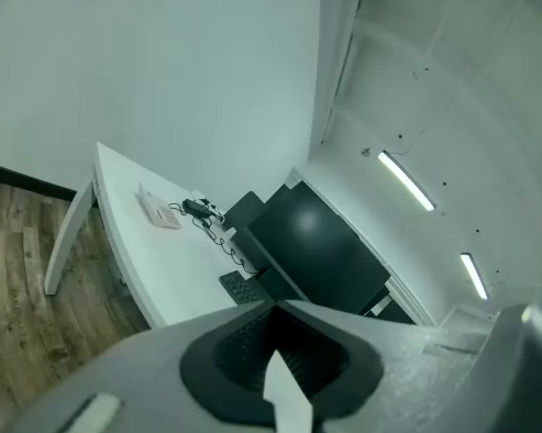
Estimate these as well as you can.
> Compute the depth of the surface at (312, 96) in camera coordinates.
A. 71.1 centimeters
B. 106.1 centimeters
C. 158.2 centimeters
C
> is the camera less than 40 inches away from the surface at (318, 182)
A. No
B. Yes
A
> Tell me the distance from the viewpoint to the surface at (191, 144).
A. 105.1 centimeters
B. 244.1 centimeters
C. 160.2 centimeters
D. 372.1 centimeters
A
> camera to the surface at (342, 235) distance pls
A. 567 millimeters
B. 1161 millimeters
A
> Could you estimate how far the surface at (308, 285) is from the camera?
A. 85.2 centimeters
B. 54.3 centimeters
B
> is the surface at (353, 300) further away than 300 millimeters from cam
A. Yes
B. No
A
